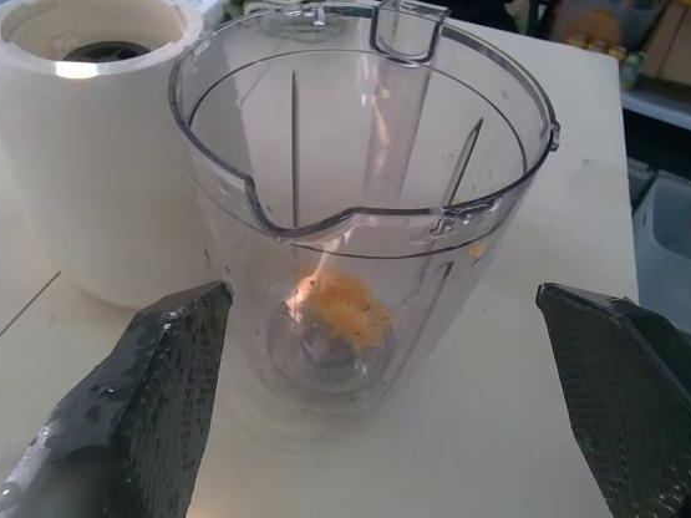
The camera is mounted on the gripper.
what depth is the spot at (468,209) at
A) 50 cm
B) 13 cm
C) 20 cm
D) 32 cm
B) 13 cm
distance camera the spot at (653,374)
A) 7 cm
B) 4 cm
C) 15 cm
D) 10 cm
A) 7 cm
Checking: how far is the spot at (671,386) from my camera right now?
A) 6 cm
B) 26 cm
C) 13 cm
A) 6 cm
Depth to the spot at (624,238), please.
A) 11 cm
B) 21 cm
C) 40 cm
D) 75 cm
C) 40 cm
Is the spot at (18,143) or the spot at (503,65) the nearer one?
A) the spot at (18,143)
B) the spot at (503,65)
B) the spot at (503,65)
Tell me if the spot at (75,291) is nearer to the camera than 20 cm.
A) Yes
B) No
B) No
